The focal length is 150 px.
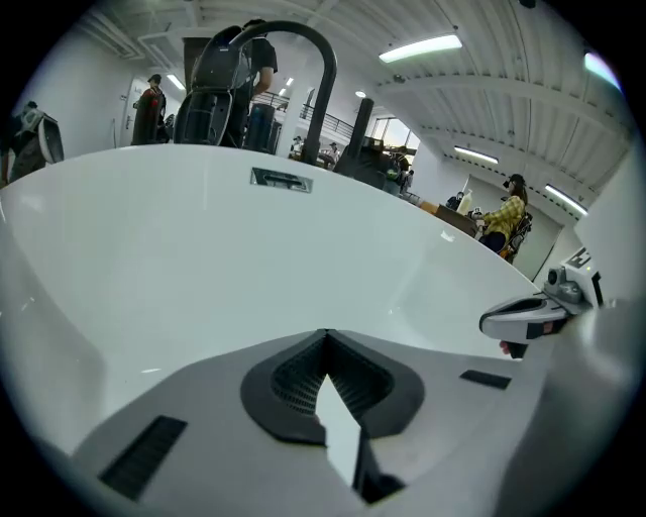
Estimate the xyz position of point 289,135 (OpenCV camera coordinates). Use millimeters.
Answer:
(-582, -2042, 2129)

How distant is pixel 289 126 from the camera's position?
2.045 meters

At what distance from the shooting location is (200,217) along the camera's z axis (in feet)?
0.620

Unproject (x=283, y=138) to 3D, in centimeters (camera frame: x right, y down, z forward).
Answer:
(-68.1, -198.3, 212.9)

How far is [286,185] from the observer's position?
236 millimetres

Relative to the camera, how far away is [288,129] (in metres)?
2.069

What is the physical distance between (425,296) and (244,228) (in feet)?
2.297

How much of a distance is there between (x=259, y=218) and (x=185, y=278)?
17.0 cm

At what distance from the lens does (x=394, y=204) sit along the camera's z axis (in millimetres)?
389

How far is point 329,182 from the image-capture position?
27.1cm

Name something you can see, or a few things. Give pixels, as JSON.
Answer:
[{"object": "tall black spout", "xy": [326, 68]}]

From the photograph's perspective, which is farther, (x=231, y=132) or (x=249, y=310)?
(x=231, y=132)

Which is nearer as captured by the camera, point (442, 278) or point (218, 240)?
point (218, 240)

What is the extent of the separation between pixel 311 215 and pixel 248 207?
0.115 metres

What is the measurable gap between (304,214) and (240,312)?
0.823ft

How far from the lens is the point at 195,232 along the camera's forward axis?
0.194m

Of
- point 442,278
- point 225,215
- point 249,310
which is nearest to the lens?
point 225,215

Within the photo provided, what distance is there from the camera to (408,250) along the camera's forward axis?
0.538 meters
